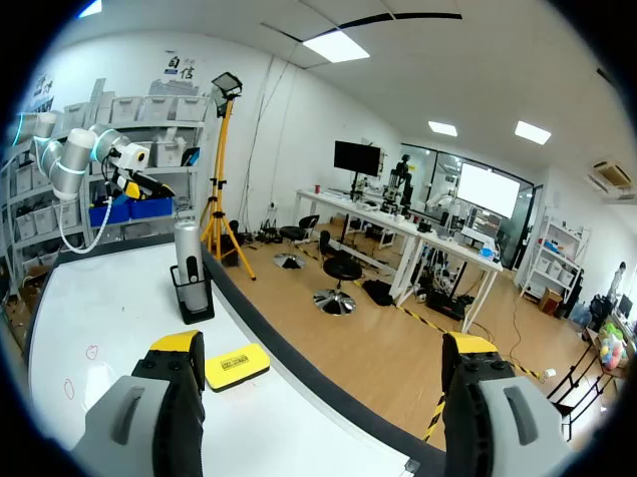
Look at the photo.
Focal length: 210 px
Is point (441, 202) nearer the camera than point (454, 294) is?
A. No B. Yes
A. No
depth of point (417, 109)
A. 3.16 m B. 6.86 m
A. 3.16 m
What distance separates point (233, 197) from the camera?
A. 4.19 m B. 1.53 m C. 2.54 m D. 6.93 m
C. 2.54 m
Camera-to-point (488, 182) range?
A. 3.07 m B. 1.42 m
B. 1.42 m
